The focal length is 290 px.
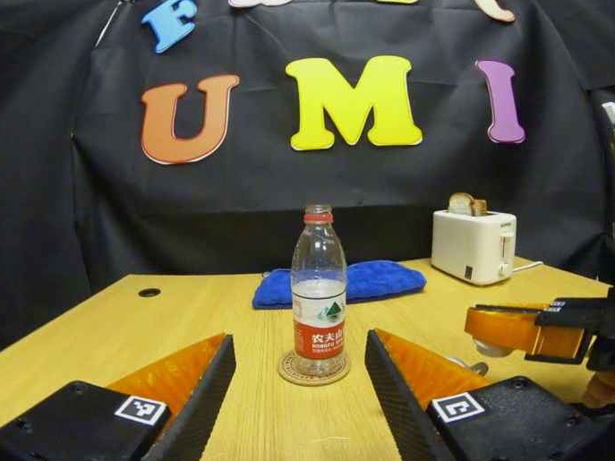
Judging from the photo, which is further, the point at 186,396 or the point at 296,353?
the point at 296,353

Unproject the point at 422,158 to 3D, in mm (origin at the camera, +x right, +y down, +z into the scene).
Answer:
(298, -206, 666)

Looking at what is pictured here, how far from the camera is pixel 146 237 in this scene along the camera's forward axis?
68.9 centimetres

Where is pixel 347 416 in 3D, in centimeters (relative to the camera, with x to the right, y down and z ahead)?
(3.9, 20.7, 21.9)

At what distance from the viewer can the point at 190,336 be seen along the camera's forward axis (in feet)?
1.25

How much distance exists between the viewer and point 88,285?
0.64m

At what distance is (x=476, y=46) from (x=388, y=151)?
0.57 meters

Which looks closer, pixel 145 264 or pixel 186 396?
pixel 186 396

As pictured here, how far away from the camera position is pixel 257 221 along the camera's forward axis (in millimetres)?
684

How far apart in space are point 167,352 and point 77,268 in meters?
0.54

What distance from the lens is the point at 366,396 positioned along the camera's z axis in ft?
0.82

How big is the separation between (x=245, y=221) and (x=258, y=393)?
491 millimetres

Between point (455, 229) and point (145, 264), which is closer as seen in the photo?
point (455, 229)

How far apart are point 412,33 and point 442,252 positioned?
744 millimetres

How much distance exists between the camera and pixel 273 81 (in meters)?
0.65

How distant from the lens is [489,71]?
59.2cm

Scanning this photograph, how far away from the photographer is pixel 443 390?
0.08 meters

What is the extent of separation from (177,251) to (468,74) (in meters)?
1.02

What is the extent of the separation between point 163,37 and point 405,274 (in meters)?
1.06

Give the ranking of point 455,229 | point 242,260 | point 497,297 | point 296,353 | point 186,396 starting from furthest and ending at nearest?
point 242,260, point 455,229, point 497,297, point 296,353, point 186,396

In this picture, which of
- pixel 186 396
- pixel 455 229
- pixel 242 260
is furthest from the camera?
pixel 242 260

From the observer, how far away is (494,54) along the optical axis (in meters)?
0.59

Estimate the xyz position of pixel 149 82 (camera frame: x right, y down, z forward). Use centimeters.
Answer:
(-47.2, -49.4, 64.1)
